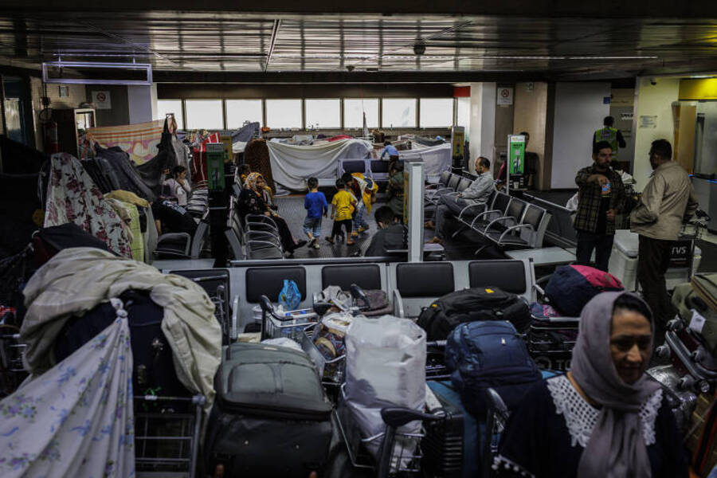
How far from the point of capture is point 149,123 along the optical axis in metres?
15.4

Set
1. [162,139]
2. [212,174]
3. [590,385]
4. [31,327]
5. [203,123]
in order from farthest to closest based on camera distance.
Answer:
[203,123], [162,139], [212,174], [31,327], [590,385]

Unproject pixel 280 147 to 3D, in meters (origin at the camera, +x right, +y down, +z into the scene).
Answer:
(-2.07, -2.40, 18.61)

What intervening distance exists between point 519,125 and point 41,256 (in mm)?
17634

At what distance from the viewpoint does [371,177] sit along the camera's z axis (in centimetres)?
1788

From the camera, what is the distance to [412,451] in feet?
11.3

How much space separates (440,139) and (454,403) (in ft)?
59.8

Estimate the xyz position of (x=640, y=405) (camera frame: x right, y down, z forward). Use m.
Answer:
(0.90, 0.53, 2.25)

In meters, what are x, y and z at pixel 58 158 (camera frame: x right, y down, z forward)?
(-2.55, -0.68, 6.00)

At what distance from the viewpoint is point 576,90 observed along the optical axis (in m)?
18.6

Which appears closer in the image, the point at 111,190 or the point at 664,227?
the point at 664,227

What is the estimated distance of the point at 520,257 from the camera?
869 centimetres

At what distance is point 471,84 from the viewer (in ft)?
72.1

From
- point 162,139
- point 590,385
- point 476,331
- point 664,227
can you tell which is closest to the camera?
point 590,385

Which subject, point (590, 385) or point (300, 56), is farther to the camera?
point (300, 56)

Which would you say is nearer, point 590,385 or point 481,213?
point 590,385

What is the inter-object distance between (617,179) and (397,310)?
298cm

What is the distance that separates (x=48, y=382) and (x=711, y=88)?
13.9 meters

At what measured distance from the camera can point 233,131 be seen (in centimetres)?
2081

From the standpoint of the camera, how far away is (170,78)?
16.9 metres

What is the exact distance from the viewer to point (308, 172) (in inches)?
738

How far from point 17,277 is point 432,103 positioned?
845 inches

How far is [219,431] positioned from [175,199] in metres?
10.3
